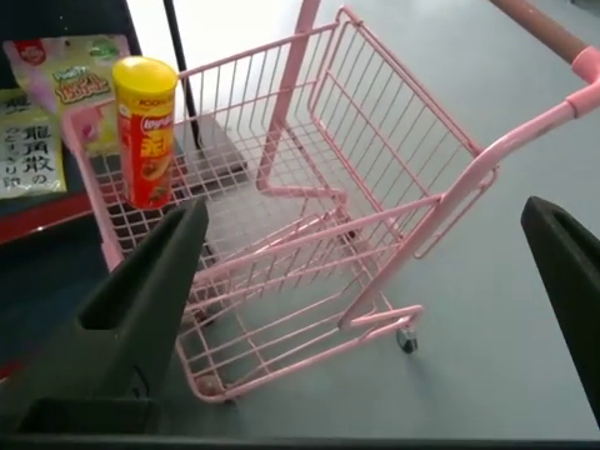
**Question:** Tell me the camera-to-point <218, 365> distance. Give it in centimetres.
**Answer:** About 107.9 cm from the camera.

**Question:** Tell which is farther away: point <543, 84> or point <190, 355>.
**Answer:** point <543, 84>

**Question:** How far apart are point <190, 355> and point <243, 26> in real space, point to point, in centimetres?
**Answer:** I'd say 156.5 cm.

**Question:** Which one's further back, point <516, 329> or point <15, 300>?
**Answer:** That's point <516, 329>.

